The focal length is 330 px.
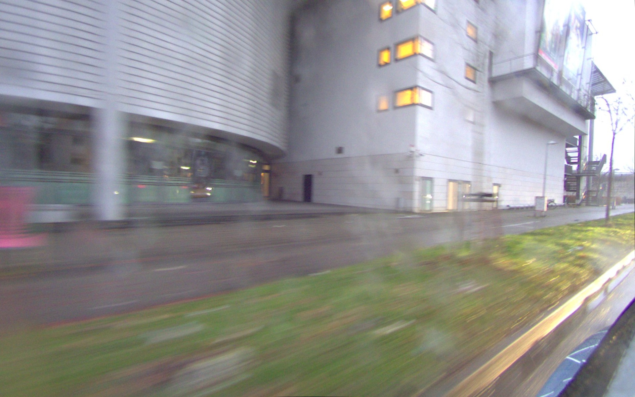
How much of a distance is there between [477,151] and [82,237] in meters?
25.0

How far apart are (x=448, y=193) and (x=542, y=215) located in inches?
219

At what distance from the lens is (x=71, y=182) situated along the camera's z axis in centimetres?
1184

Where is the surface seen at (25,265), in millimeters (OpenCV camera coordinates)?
(-4368, 1038, 4988)

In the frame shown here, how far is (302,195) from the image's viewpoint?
28141 millimetres

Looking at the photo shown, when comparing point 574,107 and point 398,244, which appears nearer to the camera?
point 398,244

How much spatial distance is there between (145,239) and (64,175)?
22.1ft

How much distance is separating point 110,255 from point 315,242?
167 inches

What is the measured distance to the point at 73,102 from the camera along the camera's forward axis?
10569mm

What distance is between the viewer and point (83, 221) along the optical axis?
907 cm

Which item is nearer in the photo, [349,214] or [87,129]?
[87,129]

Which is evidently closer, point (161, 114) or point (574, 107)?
point (161, 114)

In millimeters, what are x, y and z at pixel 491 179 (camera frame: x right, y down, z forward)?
(14335, -1201, 26370)

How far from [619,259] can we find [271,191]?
27.2 metres

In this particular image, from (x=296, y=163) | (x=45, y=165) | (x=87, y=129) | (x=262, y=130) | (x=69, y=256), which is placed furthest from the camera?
(x=296, y=163)

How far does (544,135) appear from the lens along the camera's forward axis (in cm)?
3457

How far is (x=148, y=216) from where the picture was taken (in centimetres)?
1071

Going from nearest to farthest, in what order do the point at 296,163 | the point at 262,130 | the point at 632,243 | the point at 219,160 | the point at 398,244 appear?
the point at 398,244
the point at 632,243
the point at 262,130
the point at 219,160
the point at 296,163

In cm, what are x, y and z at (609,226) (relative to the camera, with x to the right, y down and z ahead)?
(1221, 125, 1353)

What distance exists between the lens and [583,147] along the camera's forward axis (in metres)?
46.2

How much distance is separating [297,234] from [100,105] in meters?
6.75

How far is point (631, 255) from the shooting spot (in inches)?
302

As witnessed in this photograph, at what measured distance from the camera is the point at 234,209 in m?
14.1
